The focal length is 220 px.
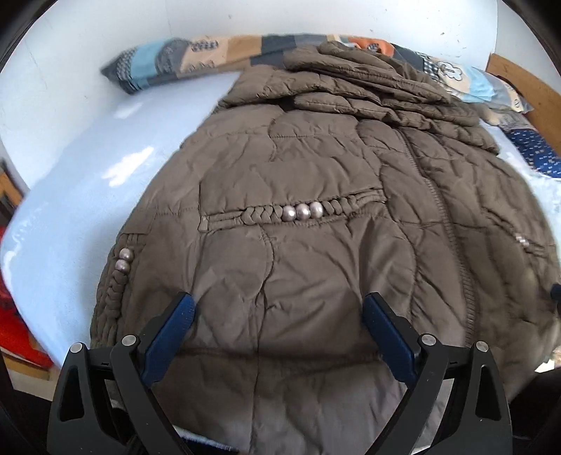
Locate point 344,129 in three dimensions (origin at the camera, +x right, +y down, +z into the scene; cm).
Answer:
(7.2, -11.2, 20.7)

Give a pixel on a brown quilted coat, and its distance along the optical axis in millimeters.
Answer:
[316,217], 140 millimeters

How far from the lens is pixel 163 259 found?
0.126 m

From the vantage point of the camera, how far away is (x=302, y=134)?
7.73 inches

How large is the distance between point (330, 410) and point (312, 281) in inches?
2.83

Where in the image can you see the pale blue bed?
(88,196)

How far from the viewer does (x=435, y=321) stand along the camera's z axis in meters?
0.095

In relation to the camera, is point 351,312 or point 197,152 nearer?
point 351,312

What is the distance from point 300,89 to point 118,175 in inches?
11.09

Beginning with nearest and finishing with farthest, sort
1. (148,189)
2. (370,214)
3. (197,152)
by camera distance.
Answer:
(370,214)
(148,189)
(197,152)

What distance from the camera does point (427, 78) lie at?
0.728ft

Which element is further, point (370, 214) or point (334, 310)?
point (370, 214)

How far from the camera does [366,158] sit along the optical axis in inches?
6.79

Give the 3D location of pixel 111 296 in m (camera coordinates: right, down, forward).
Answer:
(-0.111, 0.042, 0.108)

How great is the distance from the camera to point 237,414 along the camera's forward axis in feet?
0.250

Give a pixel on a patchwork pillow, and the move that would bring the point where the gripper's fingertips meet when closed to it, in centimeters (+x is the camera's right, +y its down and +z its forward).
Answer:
(195, 60), offset (-27.8, -62.4, 38.8)

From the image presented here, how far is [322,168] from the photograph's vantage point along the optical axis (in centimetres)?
16.2

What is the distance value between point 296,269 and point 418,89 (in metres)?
0.293

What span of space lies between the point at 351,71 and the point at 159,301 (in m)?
0.317

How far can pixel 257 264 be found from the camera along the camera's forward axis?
124mm
